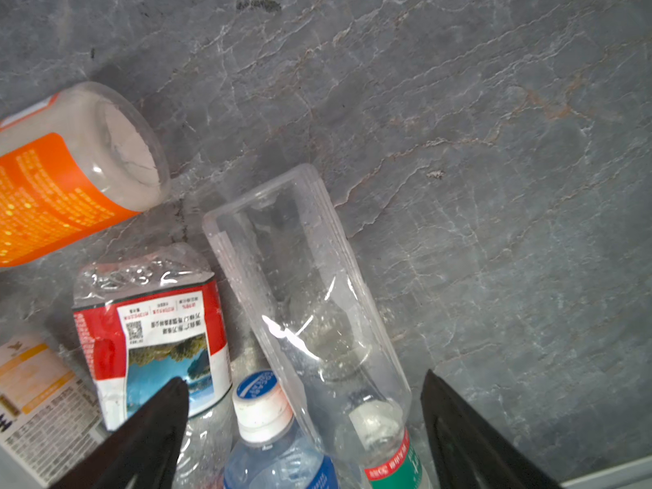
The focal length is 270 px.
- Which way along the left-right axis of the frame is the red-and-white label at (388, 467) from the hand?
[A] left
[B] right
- B
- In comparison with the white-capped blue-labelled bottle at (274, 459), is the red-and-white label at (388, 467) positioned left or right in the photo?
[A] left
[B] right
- B
